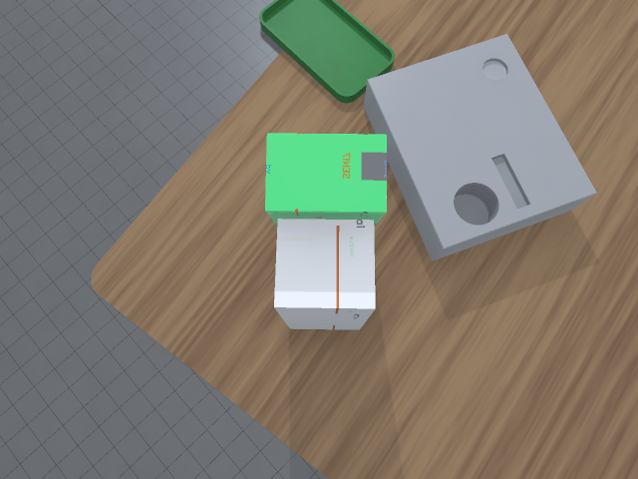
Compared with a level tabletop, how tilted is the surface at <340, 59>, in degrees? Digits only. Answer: 0
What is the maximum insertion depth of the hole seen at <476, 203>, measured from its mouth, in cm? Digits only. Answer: 2.3
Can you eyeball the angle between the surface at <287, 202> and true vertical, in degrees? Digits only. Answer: 80
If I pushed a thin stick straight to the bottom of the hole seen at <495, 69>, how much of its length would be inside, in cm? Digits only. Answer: 0.3
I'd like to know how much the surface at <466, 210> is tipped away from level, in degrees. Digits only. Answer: 0
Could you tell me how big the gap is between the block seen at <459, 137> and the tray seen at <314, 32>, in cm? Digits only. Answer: 0.9
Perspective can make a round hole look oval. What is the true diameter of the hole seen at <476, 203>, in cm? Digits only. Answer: 3.3
